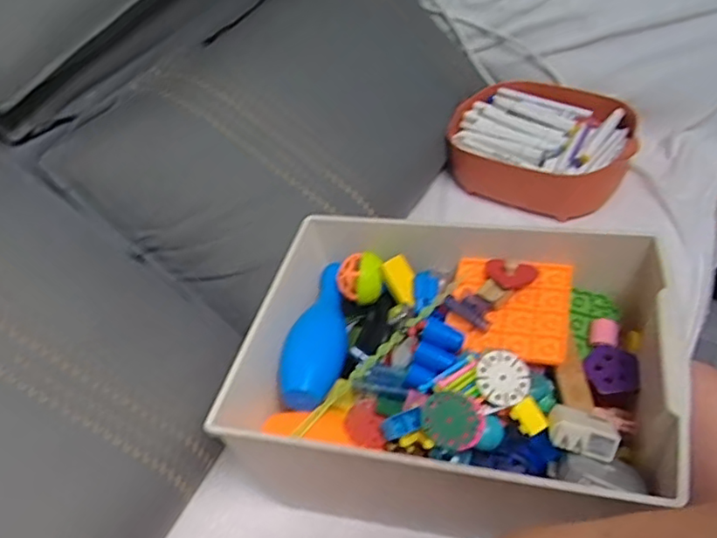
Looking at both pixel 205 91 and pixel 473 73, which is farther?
pixel 473 73

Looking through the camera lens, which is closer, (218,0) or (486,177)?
(486,177)

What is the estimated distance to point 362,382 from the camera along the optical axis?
611 millimetres

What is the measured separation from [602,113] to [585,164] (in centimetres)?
13.3

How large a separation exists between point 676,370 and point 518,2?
0.745 meters

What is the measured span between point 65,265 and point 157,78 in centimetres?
27.3

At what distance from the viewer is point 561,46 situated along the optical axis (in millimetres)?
986

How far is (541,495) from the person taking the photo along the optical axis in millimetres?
459

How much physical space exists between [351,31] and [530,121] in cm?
34.8

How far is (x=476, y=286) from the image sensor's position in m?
0.671

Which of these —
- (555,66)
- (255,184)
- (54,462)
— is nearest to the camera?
(54,462)

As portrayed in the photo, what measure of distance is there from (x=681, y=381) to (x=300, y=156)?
53.8 centimetres

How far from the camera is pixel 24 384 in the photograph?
604mm

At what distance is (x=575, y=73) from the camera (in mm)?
991

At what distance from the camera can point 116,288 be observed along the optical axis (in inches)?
31.12

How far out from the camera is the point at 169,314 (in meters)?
0.805

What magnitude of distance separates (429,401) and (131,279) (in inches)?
17.12

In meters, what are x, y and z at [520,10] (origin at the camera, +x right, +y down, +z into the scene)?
(0.274, -0.436, 1.006)

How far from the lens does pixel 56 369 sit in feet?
2.043

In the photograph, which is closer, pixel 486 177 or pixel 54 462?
pixel 54 462

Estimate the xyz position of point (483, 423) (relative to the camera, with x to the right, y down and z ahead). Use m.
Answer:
(0.115, 0.142, 0.553)

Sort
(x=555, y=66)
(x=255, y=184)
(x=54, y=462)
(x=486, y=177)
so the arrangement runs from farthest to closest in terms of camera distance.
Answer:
(x=555, y=66), (x=486, y=177), (x=255, y=184), (x=54, y=462)

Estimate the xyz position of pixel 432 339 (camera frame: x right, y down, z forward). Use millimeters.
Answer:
(74, 69, 596)
